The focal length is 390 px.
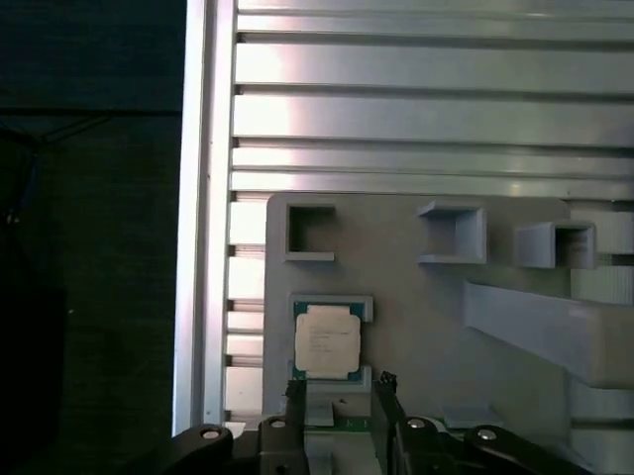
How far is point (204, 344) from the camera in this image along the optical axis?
28.3cm

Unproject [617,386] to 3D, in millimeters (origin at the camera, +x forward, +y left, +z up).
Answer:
(137, -106, -51)

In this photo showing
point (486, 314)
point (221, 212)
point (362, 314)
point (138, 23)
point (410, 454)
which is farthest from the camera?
point (138, 23)

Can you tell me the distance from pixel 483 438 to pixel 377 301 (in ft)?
0.555

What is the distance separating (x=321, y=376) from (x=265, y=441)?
0.167 meters

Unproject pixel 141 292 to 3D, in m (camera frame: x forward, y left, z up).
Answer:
(1.109, 0.495, -0.141)

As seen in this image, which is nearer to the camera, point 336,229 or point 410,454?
point 410,454

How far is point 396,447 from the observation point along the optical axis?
0.106 metres

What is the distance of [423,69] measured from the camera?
0.938ft

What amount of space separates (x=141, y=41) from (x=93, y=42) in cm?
14.2

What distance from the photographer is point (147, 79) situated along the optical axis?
3.663 ft

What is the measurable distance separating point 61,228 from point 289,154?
1.102 m

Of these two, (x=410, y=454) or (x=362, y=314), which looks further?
(x=362, y=314)

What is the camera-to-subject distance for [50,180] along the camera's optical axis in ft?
3.703

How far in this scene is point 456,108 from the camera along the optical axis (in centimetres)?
28.5

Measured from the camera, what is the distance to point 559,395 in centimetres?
27.4

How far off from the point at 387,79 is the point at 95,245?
42.79 inches

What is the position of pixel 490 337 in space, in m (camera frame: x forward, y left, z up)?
(0.274, -0.123, -0.067)

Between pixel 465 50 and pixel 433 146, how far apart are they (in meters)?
0.075

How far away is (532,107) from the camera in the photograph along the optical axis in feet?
0.932

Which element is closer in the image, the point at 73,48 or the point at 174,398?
the point at 174,398

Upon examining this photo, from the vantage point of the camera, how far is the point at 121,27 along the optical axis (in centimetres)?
112.7

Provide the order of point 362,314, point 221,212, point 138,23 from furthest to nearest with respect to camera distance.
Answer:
point 138,23 → point 221,212 → point 362,314
